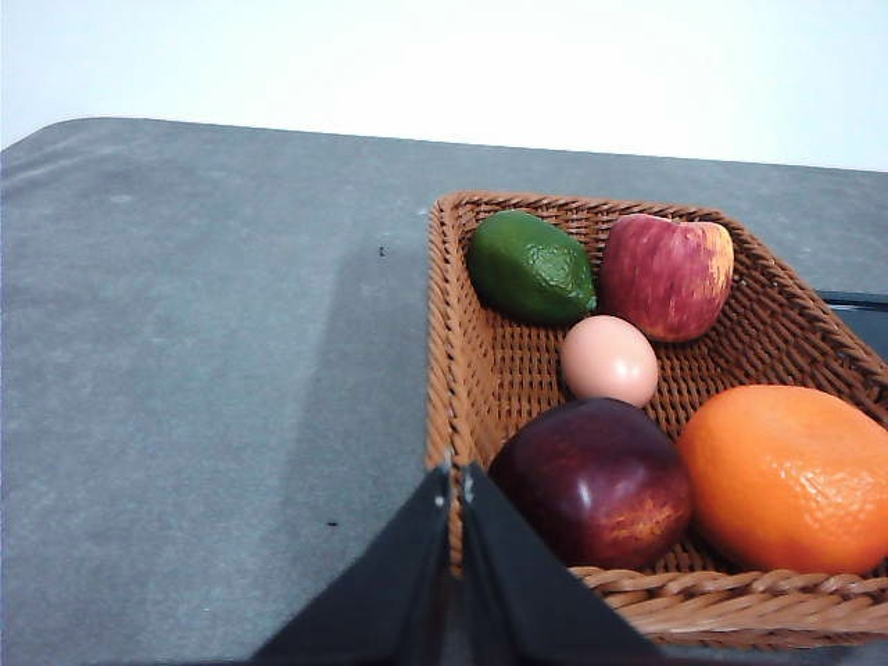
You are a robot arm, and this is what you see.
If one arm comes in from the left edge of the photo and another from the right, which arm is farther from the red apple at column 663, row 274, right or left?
left
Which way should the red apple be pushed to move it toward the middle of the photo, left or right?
left
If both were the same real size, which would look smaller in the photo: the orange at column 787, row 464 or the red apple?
the red apple
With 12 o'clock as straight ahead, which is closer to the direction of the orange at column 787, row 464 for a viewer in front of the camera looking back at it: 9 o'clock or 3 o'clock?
9 o'clock
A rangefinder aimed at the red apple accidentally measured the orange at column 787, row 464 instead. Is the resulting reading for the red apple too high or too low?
too low
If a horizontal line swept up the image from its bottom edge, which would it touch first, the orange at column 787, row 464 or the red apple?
the orange
